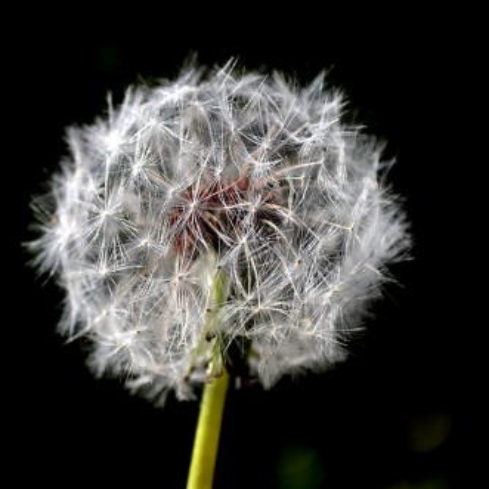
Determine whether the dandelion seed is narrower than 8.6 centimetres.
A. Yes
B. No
A.

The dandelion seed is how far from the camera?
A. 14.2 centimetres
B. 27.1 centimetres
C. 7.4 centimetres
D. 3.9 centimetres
A.

